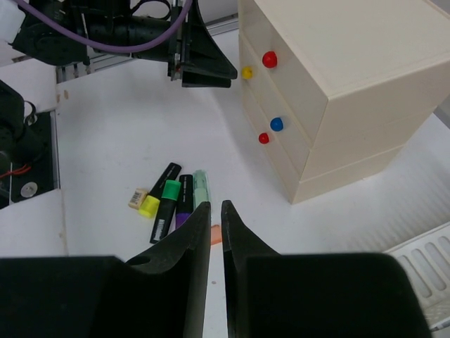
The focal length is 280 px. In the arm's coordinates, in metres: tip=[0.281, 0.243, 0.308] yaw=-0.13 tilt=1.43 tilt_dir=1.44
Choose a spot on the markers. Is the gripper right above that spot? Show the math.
Markers: pixel (175, 201)
Where the gripper would land: (231, 292)
Offset right in the picture ≈ -0.087 m
Offset up in the picture ≈ 0.135 m
Picture right, in the arm's axes = (cos(yaw), sin(yaw)) = (cos(-0.13), sin(-0.13)) = (0.992, -0.130)
Picture up, in the arm's axes = (-sin(yaw), cos(yaw)) = (0.130, 0.992)
Move = offset right * picture right + offset up * picture up = -0.087 * (0.992, -0.130) + 0.135 * (0.130, 0.992) = (-0.069, 0.145) m
Goal = tip + move = (0.281, 0.243) + (-0.069, 0.145) = (0.212, 0.388) m
Length of the move = sqrt((-0.069)^2 + 0.145^2) = 0.161 m
Lined up (within 0.02 m)? 0.161 >= 0.02, so no
